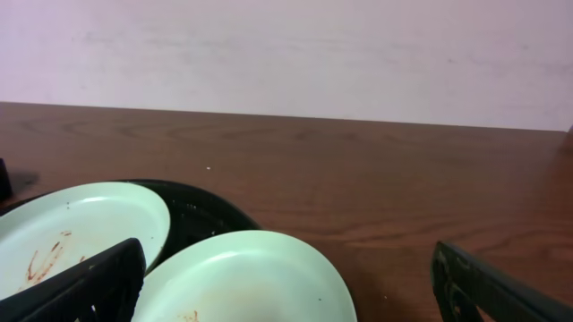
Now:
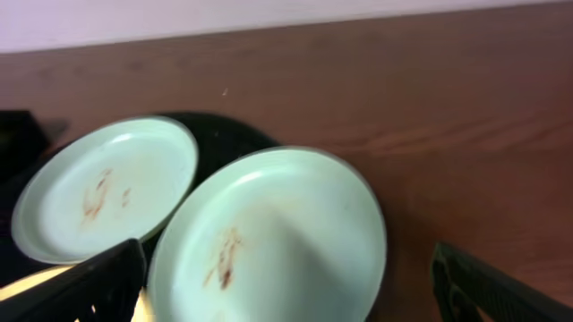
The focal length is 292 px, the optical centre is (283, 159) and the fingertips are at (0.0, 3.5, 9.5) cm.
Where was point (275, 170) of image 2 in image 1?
[247, 252]
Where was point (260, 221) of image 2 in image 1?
[223, 307]
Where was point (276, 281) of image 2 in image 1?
out of view
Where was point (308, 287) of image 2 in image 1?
out of view
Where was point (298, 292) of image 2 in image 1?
out of view
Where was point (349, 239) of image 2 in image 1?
out of view
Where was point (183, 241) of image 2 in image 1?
[136, 321]
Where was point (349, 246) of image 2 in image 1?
out of view
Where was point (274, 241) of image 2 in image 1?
out of view
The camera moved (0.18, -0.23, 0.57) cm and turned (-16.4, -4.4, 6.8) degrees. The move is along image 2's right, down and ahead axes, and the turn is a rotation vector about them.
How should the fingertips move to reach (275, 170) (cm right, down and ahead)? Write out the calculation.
Same point in image 1: (247, 252)
Lens distortion: small
With the camera's turn undone = (247, 252) rotated by (16.4, 4.4, -6.8) degrees = (277, 167)
Parallax in y = 167 − 170 = -3 px, too small to triangulate
Estimated depth ≈ 27.8 cm
Right of the camera = (x − centre x) × depth / focal length = (275 − 283) × 27.8 / 292 = -0.8 cm
Down from the camera = (y − centre y) × depth / focal length = (170 − 159) × 27.8 / 292 = 1.0 cm
From the fingertips = (right, down, depth) − fingertips = (-0.8, 1.0, 27.8) − (0.0, 3.5, 9.5) = (-0.8, -2.5, 18.3) cm
Between the fingers? no
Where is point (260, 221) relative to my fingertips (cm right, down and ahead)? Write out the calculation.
Same point in image 1: (223, 307)
Lens distortion: small
With the camera's turn undone = (223, 307) rotated by (16.4, 4.4, -6.8) degrees = (262, 216)
Parallax in y = 216 − 221 = -5 px, too small to triangulate
Estimated depth ≈ 25.5 cm
Right of the camera = (x − centre x) × depth / focal length = (260 − 283) × 25.5 / 292 = -2.0 cm
Down from the camera = (y − centre y) × depth / focal length = (221 − 159) × 25.5 / 292 = 5.4 cm
From the fingertips = (right, down, depth) − fingertips = (-2.0, 5.4, 25.5) − (0.0, 3.5, 9.5) = (-2.0, 1.9, 16.0) cm
Between the fingers? no
